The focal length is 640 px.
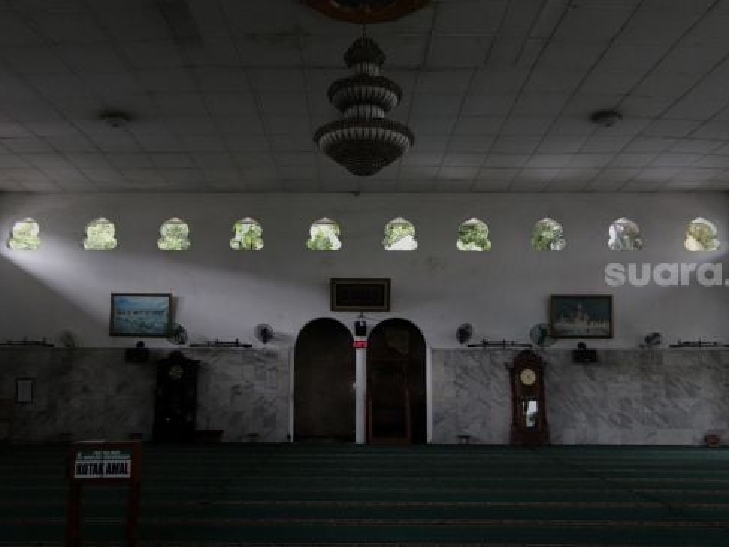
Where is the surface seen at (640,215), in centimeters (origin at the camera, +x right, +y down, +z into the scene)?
(455, -95, 1056)

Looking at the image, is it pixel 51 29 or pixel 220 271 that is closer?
pixel 51 29

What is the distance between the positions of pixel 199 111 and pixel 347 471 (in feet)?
14.6

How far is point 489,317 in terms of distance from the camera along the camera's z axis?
10303 millimetres

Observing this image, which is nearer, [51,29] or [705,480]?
[51,29]

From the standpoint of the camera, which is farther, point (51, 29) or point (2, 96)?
point (2, 96)

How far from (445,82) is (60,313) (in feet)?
24.0

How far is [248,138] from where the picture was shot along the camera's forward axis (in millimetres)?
8117

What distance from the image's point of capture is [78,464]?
149 inches

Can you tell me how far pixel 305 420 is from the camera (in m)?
10.9

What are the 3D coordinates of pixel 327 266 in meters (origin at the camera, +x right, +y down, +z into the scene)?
(-0.60, -0.11, 10.42)

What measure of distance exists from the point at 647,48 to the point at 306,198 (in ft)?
19.6

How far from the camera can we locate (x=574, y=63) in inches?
242

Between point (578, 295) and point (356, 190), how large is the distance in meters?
3.98

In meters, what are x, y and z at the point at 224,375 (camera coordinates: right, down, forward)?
(-2.22, 1.63, 10.08)

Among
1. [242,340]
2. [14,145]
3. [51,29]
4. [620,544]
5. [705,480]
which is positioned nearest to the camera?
[620,544]

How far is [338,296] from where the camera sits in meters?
10.3

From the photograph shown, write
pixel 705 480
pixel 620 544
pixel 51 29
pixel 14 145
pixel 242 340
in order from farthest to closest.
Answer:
pixel 242 340, pixel 14 145, pixel 705 480, pixel 51 29, pixel 620 544

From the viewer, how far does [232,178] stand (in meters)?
9.78

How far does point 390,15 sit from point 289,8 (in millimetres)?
823

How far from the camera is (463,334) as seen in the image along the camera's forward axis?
10142mm

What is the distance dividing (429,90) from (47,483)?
222 inches

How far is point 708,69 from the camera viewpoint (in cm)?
630
